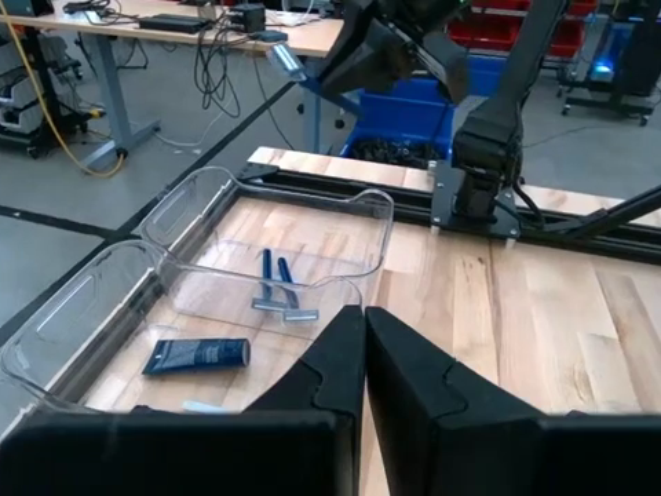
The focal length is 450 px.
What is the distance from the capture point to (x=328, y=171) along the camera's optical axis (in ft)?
2.570

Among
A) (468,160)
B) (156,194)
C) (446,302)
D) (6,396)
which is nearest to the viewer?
(6,396)

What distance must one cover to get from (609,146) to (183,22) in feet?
9.192

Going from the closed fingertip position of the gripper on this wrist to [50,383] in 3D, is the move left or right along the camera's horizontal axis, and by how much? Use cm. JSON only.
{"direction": "left", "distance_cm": 25.0}

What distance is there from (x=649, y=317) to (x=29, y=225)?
233.0 cm

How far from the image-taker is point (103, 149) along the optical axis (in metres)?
2.570

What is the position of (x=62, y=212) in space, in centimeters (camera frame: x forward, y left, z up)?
(212.2, 129.5, 16.9)

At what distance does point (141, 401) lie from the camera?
41.0 cm

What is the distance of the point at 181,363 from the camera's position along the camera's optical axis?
430mm

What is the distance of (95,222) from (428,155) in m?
1.742

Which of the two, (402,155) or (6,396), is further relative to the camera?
(402,155)

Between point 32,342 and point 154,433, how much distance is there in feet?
1.281

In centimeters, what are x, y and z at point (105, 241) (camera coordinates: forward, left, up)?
(196.3, 100.4, 2.7)

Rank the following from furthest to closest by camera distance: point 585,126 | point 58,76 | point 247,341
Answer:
1. point 585,126
2. point 58,76
3. point 247,341

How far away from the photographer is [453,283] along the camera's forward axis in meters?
0.570

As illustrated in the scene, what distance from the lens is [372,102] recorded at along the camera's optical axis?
2.450 m

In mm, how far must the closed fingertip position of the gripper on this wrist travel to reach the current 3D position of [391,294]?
445

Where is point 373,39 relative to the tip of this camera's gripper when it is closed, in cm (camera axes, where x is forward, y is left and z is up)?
(25.4, -2.7, 19.0)

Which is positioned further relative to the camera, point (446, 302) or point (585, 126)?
point (585, 126)

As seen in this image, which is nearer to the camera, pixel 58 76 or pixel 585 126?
pixel 58 76

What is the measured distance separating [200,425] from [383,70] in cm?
39.3

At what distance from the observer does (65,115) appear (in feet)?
8.777

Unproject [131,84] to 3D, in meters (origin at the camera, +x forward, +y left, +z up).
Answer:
(3.556, 1.604, 1.314)

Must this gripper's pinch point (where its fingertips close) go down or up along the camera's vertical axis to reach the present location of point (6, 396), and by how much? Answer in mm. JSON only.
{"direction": "down", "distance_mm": 87}

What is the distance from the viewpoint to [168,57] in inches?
162.05

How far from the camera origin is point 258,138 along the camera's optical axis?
2883 mm

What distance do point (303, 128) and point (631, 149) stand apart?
223.1cm
